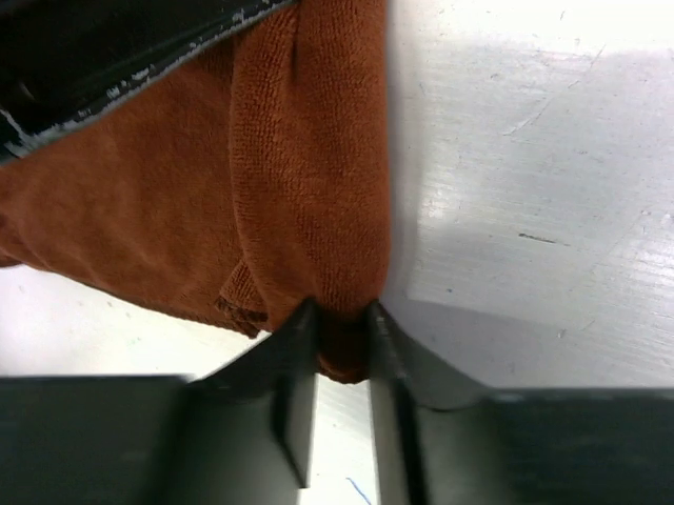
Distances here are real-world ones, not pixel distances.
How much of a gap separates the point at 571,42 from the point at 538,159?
0.092 feet

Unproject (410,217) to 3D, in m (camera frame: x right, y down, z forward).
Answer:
(0.021, -0.014, 0.134)

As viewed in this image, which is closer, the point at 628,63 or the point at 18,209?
the point at 628,63

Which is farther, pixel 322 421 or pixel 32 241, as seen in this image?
pixel 32 241

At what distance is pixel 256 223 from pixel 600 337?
0.353 feet

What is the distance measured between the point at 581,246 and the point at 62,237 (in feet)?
0.787

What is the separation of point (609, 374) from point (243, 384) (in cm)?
10.4

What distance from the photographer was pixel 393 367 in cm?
8.7

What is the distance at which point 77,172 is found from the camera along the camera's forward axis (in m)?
0.201

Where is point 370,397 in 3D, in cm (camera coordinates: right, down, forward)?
(1.0, 5.5, 16.3)

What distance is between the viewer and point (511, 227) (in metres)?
0.119

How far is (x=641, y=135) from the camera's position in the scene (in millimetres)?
97

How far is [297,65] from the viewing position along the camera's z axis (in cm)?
12.0

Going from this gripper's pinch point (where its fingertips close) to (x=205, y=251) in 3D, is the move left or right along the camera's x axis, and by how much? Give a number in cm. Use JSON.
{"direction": "left", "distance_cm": 5.8}

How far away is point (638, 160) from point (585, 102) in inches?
0.75

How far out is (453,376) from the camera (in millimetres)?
83

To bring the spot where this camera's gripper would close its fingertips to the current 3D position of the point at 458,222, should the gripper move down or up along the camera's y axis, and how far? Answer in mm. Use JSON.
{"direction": "up", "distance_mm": 29}

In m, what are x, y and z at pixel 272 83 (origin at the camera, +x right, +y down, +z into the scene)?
(-0.021, -0.051, 0.120)

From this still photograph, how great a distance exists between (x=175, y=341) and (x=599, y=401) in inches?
8.96

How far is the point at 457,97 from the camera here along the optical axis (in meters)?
0.116

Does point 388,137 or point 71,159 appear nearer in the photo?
point 388,137

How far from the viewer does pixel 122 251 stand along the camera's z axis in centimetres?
20.4

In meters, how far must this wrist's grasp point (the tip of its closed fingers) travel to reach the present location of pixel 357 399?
0.046

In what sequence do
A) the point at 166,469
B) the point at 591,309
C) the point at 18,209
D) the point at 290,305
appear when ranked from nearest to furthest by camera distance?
1. the point at 166,469
2. the point at 591,309
3. the point at 290,305
4. the point at 18,209

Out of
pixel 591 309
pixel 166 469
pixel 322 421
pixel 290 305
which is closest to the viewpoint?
pixel 166 469

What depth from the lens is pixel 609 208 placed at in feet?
0.346

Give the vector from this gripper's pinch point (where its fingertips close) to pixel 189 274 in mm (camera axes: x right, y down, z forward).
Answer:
(-69, -11, 37)
